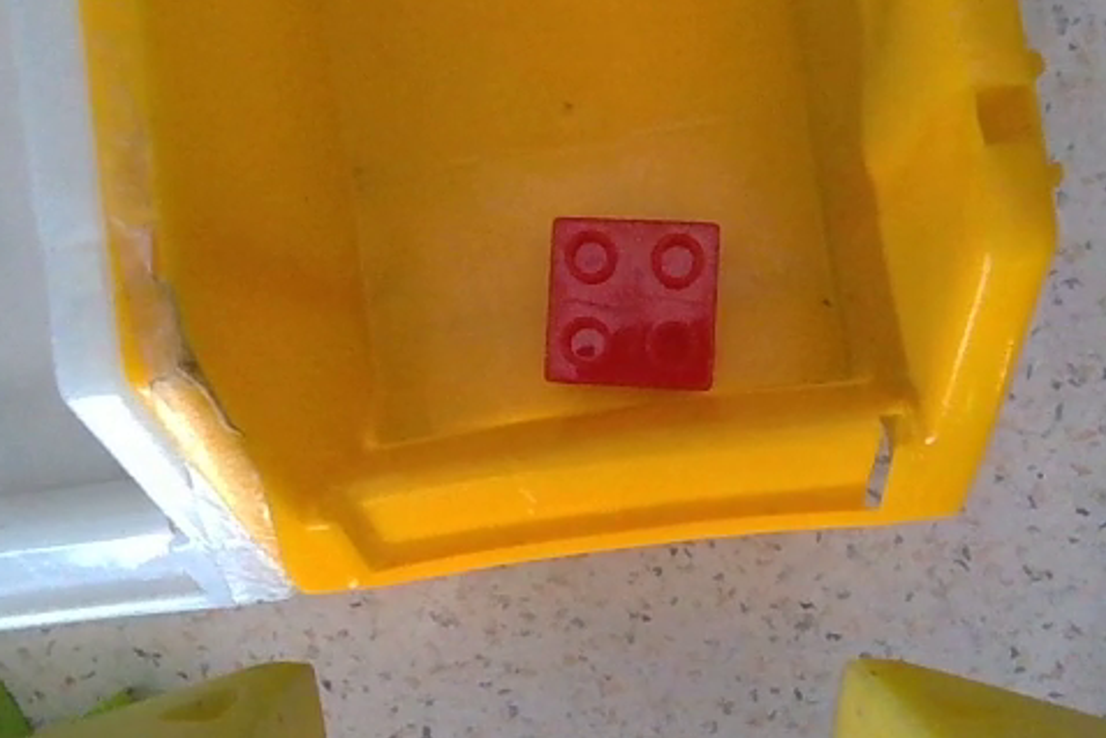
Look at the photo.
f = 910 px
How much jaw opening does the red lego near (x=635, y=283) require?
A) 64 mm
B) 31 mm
B
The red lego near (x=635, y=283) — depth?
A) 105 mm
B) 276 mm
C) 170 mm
C
